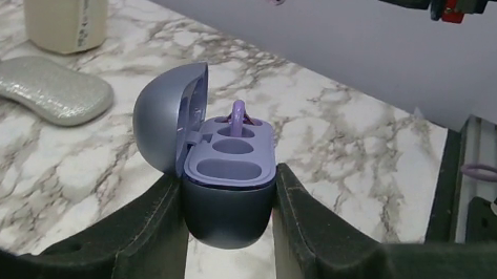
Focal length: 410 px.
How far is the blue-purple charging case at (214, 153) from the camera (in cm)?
11.9
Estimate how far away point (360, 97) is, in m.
0.645
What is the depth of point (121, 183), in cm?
40.9
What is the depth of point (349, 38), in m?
0.681
